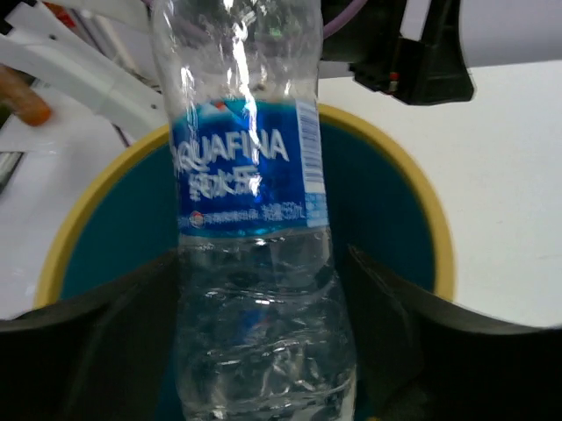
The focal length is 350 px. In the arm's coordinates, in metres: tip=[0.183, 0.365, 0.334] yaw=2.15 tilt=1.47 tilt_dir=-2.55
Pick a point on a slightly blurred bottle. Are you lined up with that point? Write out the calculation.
Slightly blurred bottle: at (246, 175)
Where the gripper would land if lowered straight down: (266, 253)
Error right in the image ≈ 0.001 m
Error up in the image ≈ 0.009 m
Image right, in the arm's axes = (cos(yaw), sin(yaw)) = (cos(2.15), sin(2.15)) = (-0.547, 0.837)
Image up, in the arm's axes = (-sin(yaw), cos(yaw)) = (-0.837, -0.547)
Move = error right × image right + error up × image up = 0.001 × (-0.547, 0.837) + 0.009 × (-0.837, -0.547) = (-0.008, -0.004) m
Goal = tip + move = (0.183, 0.365) + (-0.008, -0.004) = (0.175, 0.361) m
Length of the move = √((-0.008)² + (-0.004)²) = 0.009 m
Lined up (within 0.02 m)? 0.009 < 0.02, so yes
